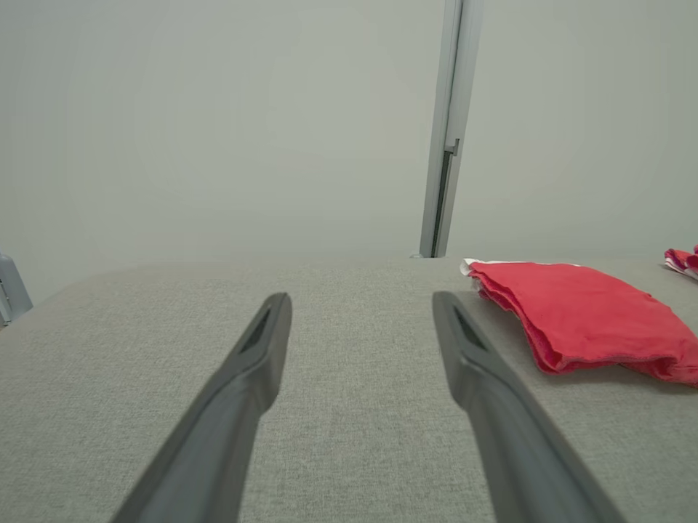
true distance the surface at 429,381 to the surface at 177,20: 75 centimeters
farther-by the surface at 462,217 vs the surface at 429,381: 54 centimeters
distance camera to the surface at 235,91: 71 centimeters
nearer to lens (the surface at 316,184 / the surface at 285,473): the surface at 285,473
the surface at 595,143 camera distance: 73 centimeters
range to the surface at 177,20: 66 centimeters
